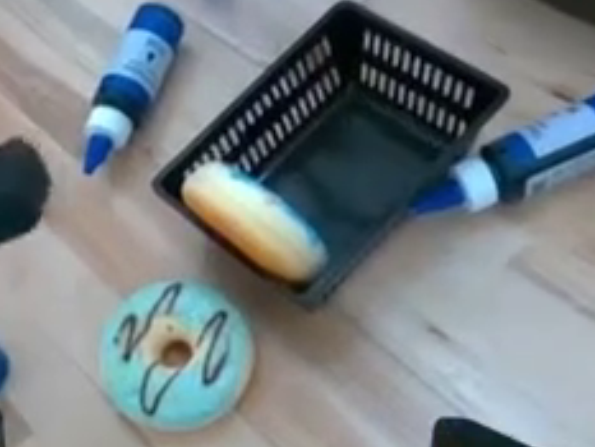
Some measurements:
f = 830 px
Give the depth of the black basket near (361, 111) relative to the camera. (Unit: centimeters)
51.5cm.

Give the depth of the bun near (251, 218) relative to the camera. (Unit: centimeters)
40.0cm.

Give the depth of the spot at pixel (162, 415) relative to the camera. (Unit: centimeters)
40.8cm.

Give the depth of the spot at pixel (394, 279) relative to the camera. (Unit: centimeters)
45.9cm.

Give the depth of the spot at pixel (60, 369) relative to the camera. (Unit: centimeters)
45.5cm.

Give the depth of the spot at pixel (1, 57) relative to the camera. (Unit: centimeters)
58.3cm.

